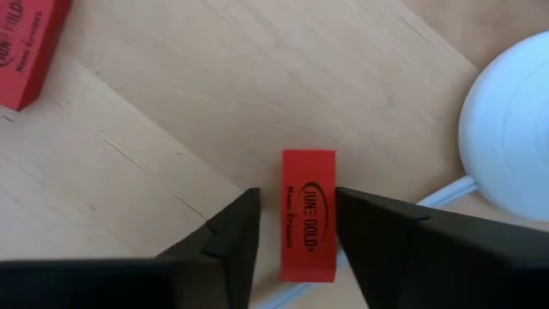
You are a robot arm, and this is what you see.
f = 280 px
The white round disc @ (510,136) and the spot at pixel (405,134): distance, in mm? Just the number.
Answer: 34
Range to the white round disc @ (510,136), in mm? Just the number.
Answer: 95
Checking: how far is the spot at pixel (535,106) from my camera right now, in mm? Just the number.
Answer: 91
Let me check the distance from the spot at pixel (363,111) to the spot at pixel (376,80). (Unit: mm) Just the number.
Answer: 12
